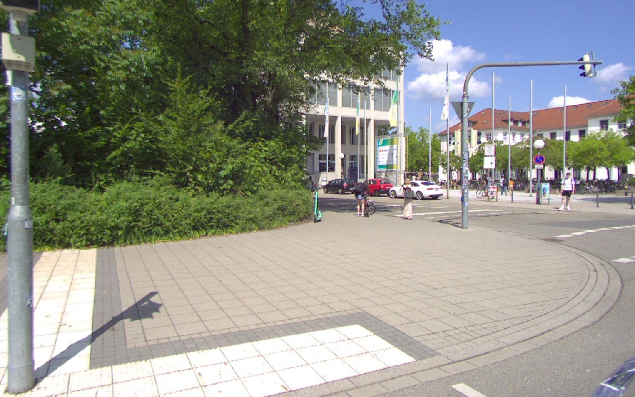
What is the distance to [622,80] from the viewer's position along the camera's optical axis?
29220mm

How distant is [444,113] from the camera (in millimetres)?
31644

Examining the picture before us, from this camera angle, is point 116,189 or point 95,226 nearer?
point 95,226

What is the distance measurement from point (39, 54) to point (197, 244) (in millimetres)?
5909

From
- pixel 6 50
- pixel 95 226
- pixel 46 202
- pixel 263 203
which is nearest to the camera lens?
pixel 6 50

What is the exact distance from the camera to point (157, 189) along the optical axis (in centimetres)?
1004

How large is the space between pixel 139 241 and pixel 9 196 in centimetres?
251

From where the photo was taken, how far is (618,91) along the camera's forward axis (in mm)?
28761

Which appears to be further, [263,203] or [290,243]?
[263,203]

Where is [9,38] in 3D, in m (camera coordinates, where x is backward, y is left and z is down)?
(-2.65, 2.14, -1.07)

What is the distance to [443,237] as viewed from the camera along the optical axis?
1096cm

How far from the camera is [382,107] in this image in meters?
56.7

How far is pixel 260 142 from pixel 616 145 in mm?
40352

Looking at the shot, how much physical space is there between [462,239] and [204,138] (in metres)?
7.03

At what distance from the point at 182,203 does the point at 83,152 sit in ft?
8.41

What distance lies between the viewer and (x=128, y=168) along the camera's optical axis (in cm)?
1005

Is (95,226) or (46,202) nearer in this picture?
(46,202)

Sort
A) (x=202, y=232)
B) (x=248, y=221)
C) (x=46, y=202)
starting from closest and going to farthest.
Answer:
1. (x=46, y=202)
2. (x=202, y=232)
3. (x=248, y=221)

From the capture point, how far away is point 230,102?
1818 cm

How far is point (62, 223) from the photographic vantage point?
7.65 meters

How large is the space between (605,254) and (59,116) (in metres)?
12.1

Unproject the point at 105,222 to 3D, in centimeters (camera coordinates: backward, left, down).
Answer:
(-801, 426, 46)

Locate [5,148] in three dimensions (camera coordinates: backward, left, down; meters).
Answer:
(-8.32, 6.72, -1.04)
